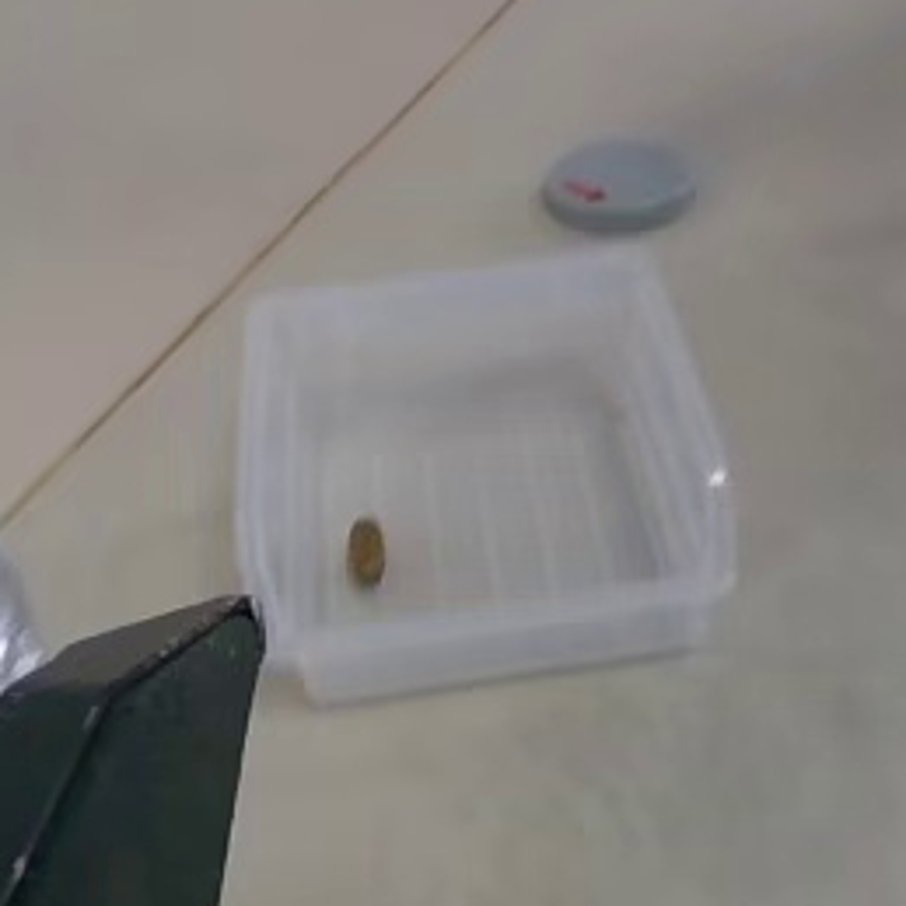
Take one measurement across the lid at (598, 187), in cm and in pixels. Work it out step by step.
Real size: about 5.1 cm
Endpoints: (539, 194), (692, 178)
Size in the image = sqrt((692 - 539)^2 + (194 - 178)^2) = 154 px
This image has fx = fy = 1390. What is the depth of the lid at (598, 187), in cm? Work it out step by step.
Depth = focal length * real size / size in the image = 1390 * 5.1 / 154 = 46.0 cm
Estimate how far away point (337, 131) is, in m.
0.50
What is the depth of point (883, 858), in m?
0.26
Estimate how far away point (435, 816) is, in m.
0.28
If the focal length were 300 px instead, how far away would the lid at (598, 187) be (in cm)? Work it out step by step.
Depth = focal length * real size / size in the image = 300 * 5.1 / 154 = 9.9 cm
